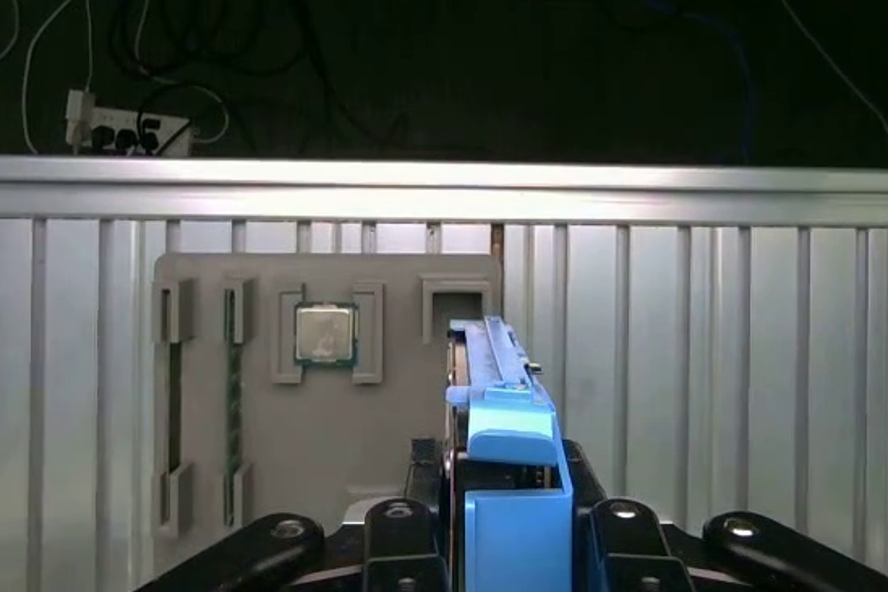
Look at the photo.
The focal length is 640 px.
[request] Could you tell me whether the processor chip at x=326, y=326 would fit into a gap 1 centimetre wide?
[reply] No
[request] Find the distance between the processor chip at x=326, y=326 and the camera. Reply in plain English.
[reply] Relative to the camera, the processor chip at x=326, y=326 sits at a depth of 37.2 centimetres.
